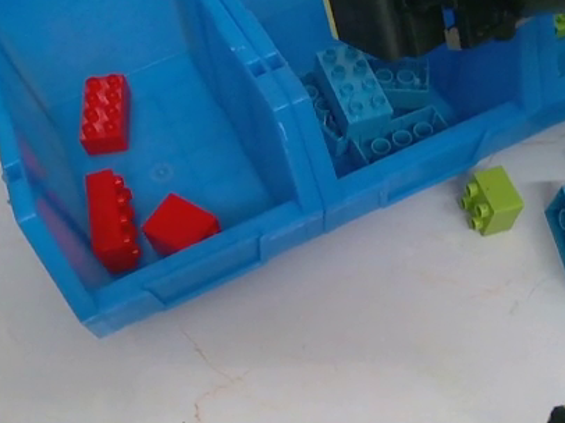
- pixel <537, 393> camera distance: 31.0 centimeters
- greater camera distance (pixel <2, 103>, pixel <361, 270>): pixel <361, 270>
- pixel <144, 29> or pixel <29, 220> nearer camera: pixel <29, 220>
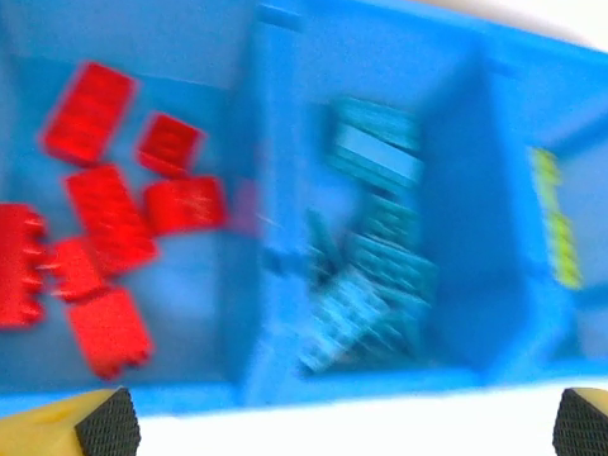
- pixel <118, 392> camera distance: 9.2 centimeters
